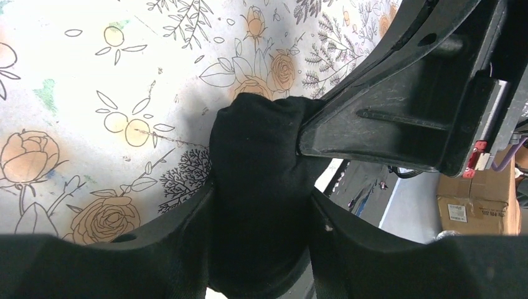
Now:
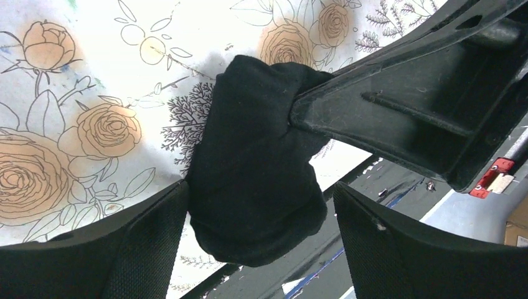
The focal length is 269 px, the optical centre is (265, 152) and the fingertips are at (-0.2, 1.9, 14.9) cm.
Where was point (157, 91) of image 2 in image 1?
[148, 170]
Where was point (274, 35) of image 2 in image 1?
[239, 92]
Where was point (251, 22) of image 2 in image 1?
[219, 85]
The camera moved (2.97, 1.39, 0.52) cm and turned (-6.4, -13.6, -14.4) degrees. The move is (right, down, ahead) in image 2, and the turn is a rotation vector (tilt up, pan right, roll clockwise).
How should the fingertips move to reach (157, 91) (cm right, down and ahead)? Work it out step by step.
Match in image 1: (148, 170)
Lens distortion: small
Without the rotation = (148, 170) rotated by (6.4, 13.6, 14.4) degrees = (220, 120)
Shift in x = 220 - 157 = 63 px
Pixels from centre = 220 - 265 = -45 px
Depth = (focal length · move right - pixels from centre · move ahead) / shift = (269 · 2.97 - (-45) · 0.52) / 63 = (798.93 - (-23.4)) / 63 = 822.33 / 63 = 13.1 cm
Right of the camera = (x - centre x) · depth / focal length = (157 - 265) · 13.1 / 269 = -5.3 cm
Down from the camera = (y - centre y) · depth / focal length = (91 - 152) · 13.1 / 269 = -3.0 cm
Offset = (right, down, depth) - fingertips = (-5.3, -3.0, 13.1) - (-0.2, 1.9, 14.9) = (-5.1, -4.9, -1.8) cm
Between the fingers? no
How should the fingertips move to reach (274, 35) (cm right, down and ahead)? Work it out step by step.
Match in image 1: (239, 92)
Lens distortion: small
Without the rotation = (239, 92) rotated by (6.4, 13.6, 14.4) degrees = (323, 62)
Shift in x = 323 - 274 = 49 px
Pixels from centre = 323 - 265 = 58 px
Depth = (focal length · move right - pixels from centre · move ahead) / shift = (269 · 2.97 - 58 · 0.52) / 49 = (798.93 - 30.16) / 49 = 768.77 / 49 = 15.7 cm
Right of the camera = (x - centre x) · depth / focal length = (274 - 265) · 15.7 / 269 = 0.5 cm
Down from the camera = (y - centre y) · depth / focal length = (35 - 152) · 15.7 / 269 = -6.8 cm
Offset = (right, down, depth) - fingertips = (0.5, -6.8, 15.7) - (-0.2, 1.9, 14.9) = (0.7, -8.7, 0.8) cm
Between the fingers? no
